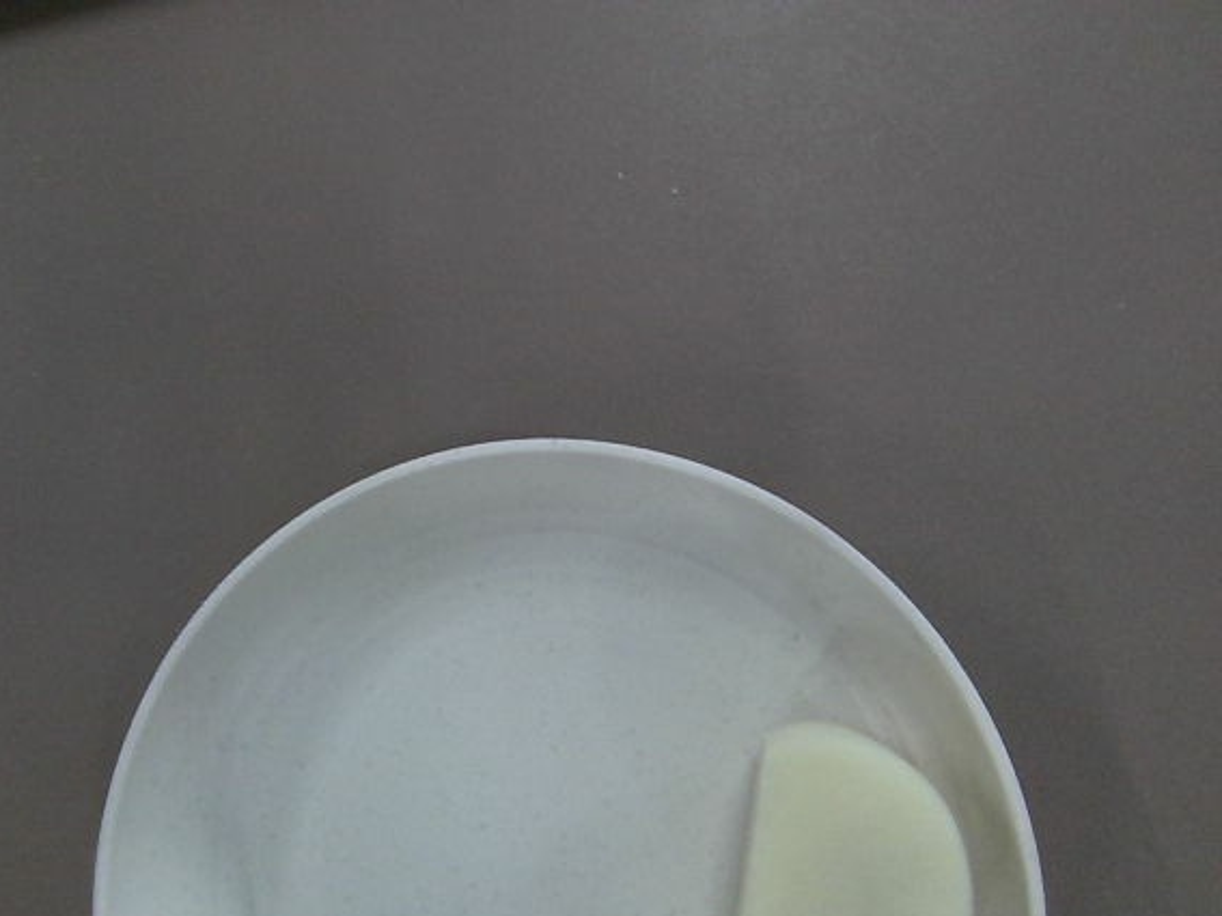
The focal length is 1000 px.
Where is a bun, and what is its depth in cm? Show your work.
Location: (858, 906)
Edges: (743, 873), (972, 898)
Size in the image = sqrt((972 - 743)**2 + (898 - 873)**2) = 230 px
True size ~ 4.8 cm
Depth = focal length * true size / size in the image = 1000 * 4.8 / 230 = 20.9 cm
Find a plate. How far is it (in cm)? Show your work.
Location: (274, 585)
Edges: (126, 737), (998, 737)
Size in the image = 998 - 126 = 872 px
True size ~ 19.1 cm
Depth = focal length * true size / size in the image = 1000 * 19.1 / 872 = 21.9 cm
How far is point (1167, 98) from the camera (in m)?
0.241
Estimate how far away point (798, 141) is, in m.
0.252
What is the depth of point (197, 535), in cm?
25.8
